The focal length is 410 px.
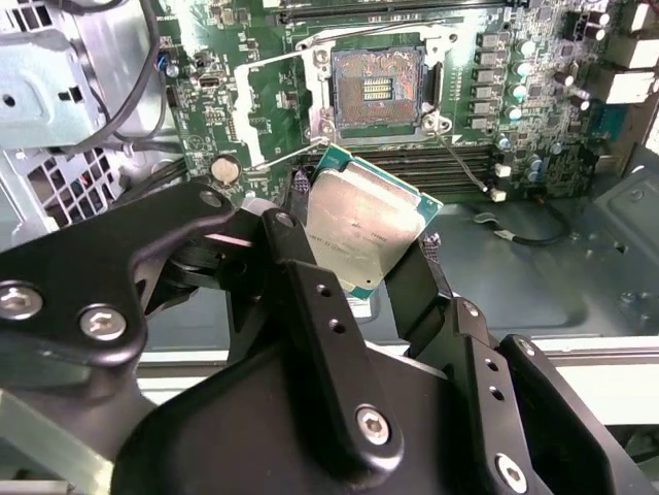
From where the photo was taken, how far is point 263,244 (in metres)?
0.11

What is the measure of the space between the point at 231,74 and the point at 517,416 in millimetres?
258

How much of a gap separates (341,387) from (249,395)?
15mm

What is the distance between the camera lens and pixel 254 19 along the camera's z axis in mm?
249

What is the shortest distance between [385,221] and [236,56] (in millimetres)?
180

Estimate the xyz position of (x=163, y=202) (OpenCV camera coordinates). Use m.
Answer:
(-0.039, -0.010, 0.096)

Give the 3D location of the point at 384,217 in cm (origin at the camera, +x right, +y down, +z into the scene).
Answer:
(2.0, -1.0, 14.5)

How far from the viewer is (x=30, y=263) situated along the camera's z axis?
66mm

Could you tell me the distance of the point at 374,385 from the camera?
7.1cm

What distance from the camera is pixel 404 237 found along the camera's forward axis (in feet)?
0.49

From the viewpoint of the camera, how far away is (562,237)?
27.4 centimetres

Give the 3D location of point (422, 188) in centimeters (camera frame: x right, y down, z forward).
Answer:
(7.2, -4.3, 31.2)

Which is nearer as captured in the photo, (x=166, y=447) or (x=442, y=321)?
(x=166, y=447)

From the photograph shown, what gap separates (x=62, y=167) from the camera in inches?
10.29

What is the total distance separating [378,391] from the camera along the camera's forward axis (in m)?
0.07

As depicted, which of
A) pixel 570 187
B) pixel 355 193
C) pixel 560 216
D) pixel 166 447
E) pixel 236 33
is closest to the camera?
pixel 166 447

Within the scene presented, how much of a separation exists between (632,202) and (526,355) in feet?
0.63

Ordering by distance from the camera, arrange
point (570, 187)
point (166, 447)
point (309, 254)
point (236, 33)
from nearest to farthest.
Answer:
point (166, 447) < point (309, 254) < point (236, 33) < point (570, 187)

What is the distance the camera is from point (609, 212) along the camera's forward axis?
252 millimetres

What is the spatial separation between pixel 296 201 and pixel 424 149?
0.18 meters

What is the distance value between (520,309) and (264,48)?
0.22 meters

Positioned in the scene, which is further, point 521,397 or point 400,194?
point 400,194

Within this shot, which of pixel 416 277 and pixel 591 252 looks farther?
pixel 591 252
